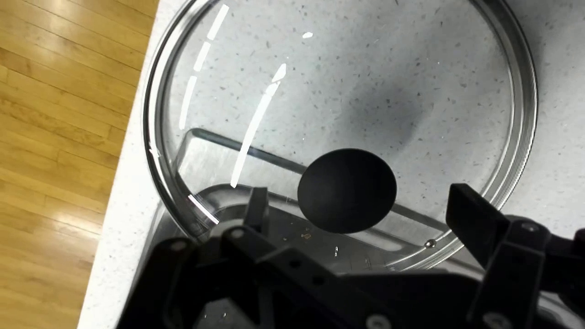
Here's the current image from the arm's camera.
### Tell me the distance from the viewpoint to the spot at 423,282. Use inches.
Approximately 3.5 inches.

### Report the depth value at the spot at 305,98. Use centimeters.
Approximately 24.0 centimeters.

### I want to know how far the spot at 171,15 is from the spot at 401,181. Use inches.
Approximately 8.2 inches.

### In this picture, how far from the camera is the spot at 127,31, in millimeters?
Approximately 1034 millimeters.

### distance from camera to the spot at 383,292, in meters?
Approximately 0.086 meters.

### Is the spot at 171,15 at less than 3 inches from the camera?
Nope.

